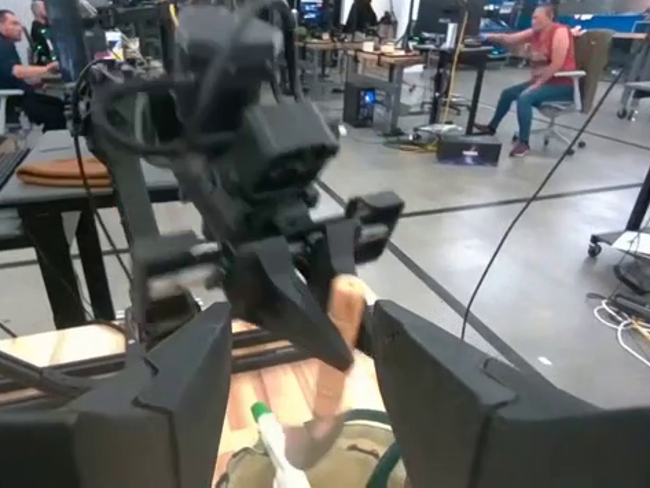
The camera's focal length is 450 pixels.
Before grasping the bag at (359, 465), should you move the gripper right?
Yes.
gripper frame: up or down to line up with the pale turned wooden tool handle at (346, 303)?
Down.
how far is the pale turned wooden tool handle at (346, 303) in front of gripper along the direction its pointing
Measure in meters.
0.111 m.
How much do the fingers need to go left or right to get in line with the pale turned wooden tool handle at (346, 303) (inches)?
Right: 1.3 in.
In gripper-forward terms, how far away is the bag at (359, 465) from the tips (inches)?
9.3 in.
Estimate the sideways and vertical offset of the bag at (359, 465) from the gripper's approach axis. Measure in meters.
Right: 0.084 m and down: 0.302 m.
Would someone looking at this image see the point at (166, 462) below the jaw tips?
Yes.
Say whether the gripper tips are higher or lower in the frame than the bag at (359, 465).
Higher.
